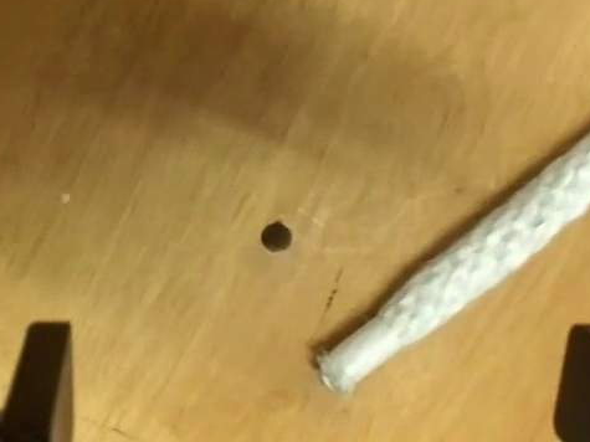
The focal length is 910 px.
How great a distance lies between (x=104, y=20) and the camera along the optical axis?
0.25 meters

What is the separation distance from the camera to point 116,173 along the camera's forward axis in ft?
0.87

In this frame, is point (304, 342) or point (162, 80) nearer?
point (162, 80)

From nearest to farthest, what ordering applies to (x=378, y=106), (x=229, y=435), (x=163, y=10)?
(x=163, y=10), (x=378, y=106), (x=229, y=435)

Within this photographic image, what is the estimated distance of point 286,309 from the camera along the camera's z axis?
290 mm

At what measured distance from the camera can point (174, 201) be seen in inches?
10.68

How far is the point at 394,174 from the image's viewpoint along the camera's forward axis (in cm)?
28.4

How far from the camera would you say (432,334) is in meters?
0.30

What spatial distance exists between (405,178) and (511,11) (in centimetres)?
5.5

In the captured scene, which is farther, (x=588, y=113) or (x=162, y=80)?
(x=588, y=113)

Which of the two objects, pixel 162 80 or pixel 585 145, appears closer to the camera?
pixel 162 80

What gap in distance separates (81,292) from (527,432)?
159mm

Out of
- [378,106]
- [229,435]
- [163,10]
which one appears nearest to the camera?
[163,10]

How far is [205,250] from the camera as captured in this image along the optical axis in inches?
10.95

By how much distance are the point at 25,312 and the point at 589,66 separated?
0.18 metres

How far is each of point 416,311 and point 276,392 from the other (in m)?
0.05

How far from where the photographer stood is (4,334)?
0.27 m

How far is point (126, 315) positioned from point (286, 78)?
0.09 meters

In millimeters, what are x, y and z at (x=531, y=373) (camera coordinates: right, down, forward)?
(77, 51, 315)

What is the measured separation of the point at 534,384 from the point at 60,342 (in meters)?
0.21

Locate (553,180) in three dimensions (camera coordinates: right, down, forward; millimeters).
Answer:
(75, -12, 285)

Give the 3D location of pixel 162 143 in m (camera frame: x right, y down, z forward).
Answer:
(-0.039, -0.023, 0.265)

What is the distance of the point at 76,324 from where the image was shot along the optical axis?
10.88 inches
